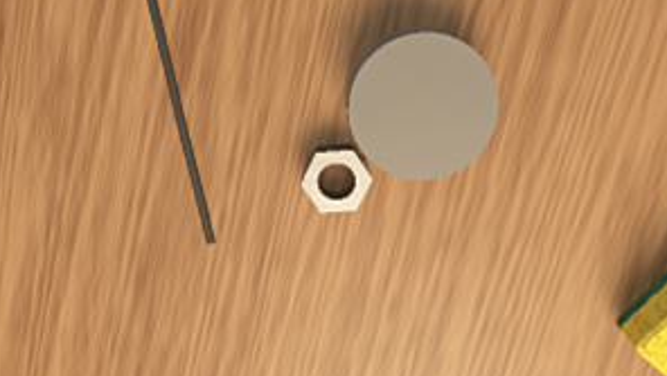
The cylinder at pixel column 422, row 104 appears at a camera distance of 0.36 m.
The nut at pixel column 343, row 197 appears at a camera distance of 0.38 m.
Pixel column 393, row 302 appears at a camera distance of 0.40 m.
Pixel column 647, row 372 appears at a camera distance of 0.42 m.
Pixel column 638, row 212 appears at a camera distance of 0.39 m.
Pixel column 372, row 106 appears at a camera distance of 0.35 m.
